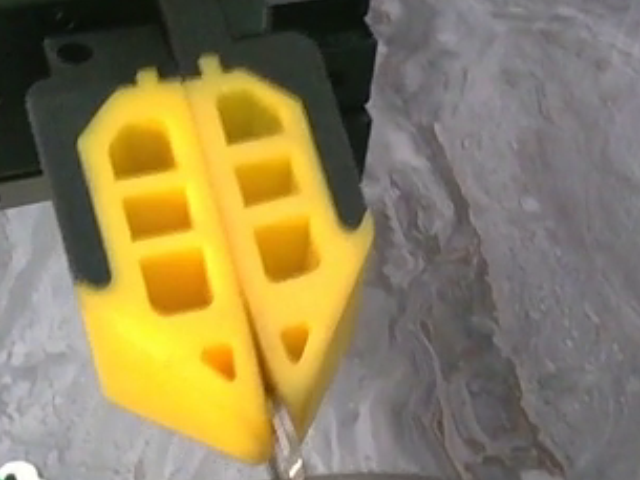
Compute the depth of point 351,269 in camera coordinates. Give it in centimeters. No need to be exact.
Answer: Around 14 centimeters.
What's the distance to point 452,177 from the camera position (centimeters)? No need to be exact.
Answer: About 48 centimeters from the camera.
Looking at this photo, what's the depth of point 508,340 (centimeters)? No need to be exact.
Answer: Approximately 39 centimeters.
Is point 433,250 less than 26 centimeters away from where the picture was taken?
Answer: no
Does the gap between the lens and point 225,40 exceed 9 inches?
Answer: no
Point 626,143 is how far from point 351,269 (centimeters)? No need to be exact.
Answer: About 42 centimeters, straight-line.
